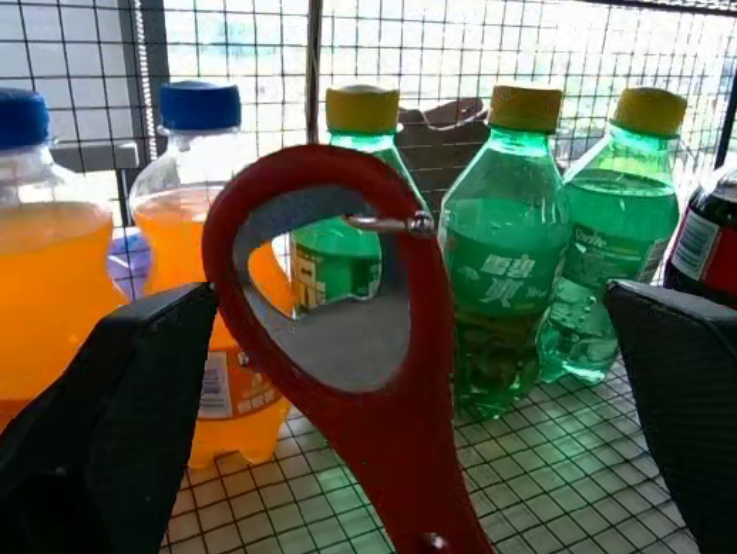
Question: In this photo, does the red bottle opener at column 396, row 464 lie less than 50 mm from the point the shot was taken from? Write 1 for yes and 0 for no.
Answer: 0

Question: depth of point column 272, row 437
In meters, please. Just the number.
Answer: 0.245

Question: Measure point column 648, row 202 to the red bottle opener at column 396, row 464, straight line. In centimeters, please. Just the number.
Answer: 21.6

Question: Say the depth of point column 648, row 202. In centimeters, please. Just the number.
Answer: 26.6

